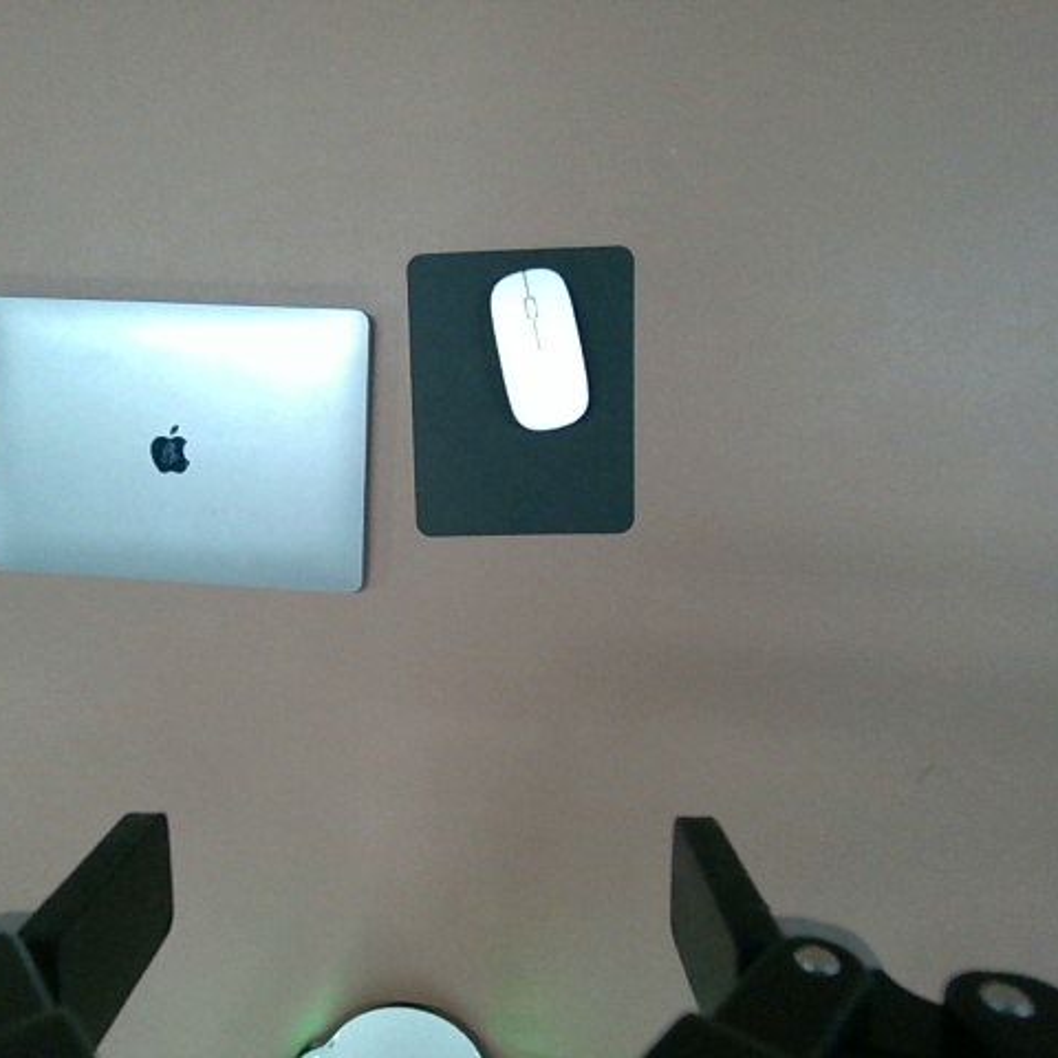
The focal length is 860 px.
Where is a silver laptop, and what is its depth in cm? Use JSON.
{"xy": [166, 441], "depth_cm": 65.1}
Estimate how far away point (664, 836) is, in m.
0.685
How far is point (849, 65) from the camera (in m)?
0.584
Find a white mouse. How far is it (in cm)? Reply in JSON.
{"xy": [534, 314], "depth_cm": 60.0}
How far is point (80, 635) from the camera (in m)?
0.690
